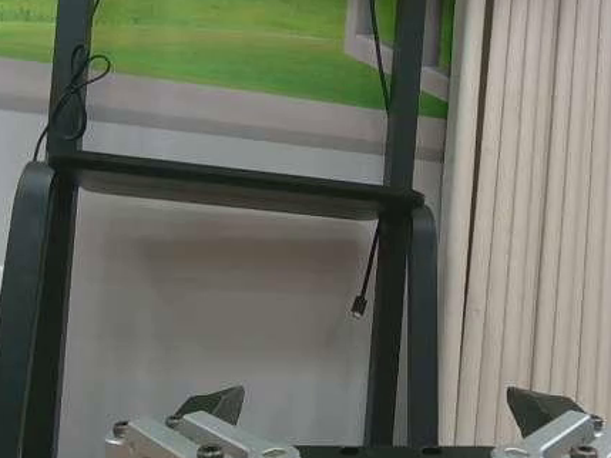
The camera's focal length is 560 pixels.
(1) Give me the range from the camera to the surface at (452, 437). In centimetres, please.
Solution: 90.0 centimetres
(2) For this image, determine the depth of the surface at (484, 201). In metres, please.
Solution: 0.937 metres
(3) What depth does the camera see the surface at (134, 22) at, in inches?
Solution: 39.5 inches
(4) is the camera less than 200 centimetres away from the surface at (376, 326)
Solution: yes
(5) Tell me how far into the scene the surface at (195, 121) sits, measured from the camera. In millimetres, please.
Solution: 1011 millimetres
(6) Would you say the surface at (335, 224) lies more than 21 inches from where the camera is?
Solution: yes
